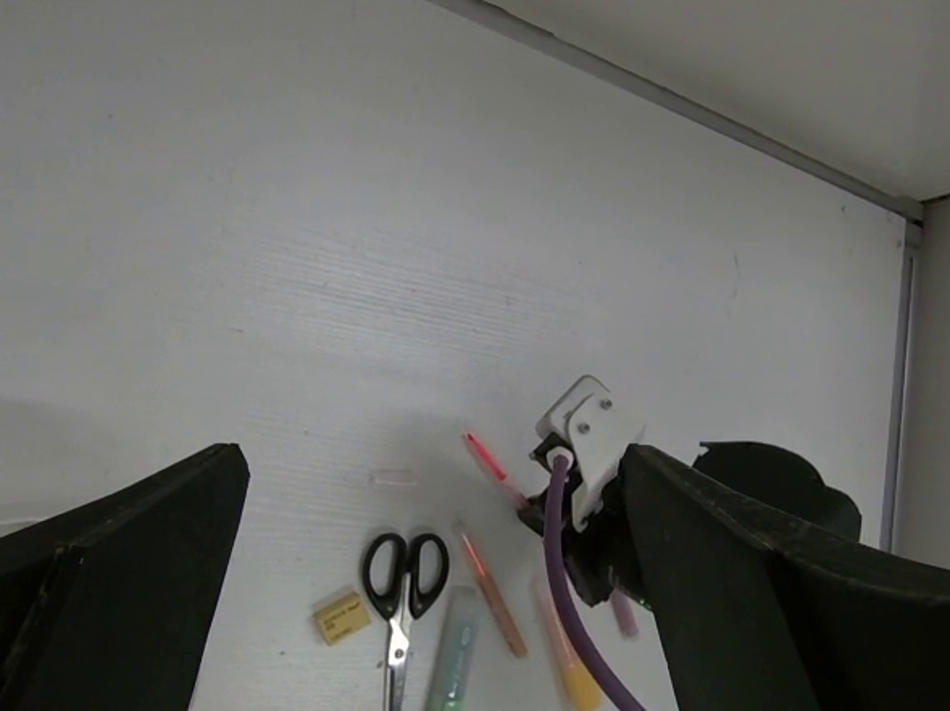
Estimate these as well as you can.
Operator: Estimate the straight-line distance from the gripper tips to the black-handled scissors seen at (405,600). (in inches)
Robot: 13.3 in
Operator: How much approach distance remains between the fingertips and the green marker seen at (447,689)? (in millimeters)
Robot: 37 mm
